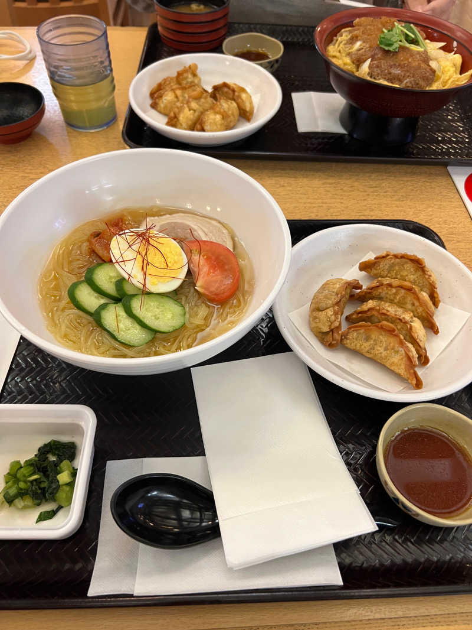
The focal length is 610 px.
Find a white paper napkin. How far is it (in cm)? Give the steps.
Location: (190, 561)
Edges: (101, 531), (341, 584)
Size in pixels = √((341 − 101)² + (584 − 531)²) = 246 px
Actual size ≈ 14.3 cm
Distance = focal length × actual size ÷ size in pixels = 610 × 14.3 ÷ 246 = 35.5 cm
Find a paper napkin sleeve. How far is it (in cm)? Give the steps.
Location: (273, 460)
Edges: (237, 362), (305, 549)
Size in pixels = √((305 − 237)² + (549 − 362)²) = 199 px
Actual size ≈ 12.6 cm
Distance = focal length × actual size ÷ size in pixels = 610 × 12.6 ÷ 199 = 38.6 cm
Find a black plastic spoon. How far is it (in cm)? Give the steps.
Location: (173, 511)
Edges: (110, 506), (395, 526)
Size in pixels = √((395 − 110)² + (526 − 506)²) = 286 px
Actual size ≈ 17.2 cm
Distance = focal length × actual size ÷ size in pixels = 610 × 17.2 ÷ 286 = 36.7 cm
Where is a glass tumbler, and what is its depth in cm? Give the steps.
Location: (80, 69)
Edges: (65, 15), (96, 130)
Size in pixels = √((96 − 65)² + (130 − 15)²) = 119 px
Actual size ≈ 11.8 cm
Distance = focal length × actual size ÷ size in pixels = 610 × 11.8 ÷ 119 = 60.5 cm
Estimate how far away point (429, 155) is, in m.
0.619
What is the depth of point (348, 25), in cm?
62.8
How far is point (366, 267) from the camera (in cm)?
49.1
